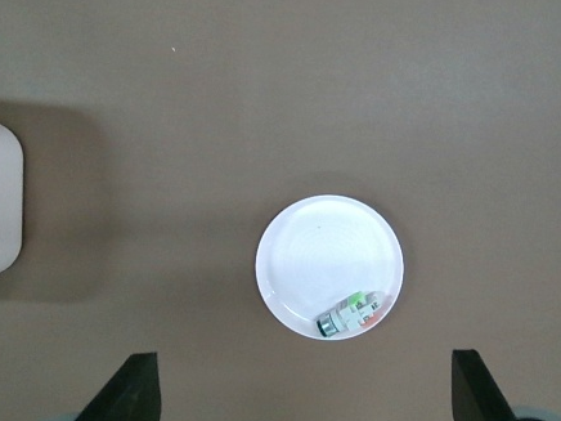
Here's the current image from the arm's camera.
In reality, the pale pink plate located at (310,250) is 0.185 meters wide.
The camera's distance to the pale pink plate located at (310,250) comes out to 0.634 meters.
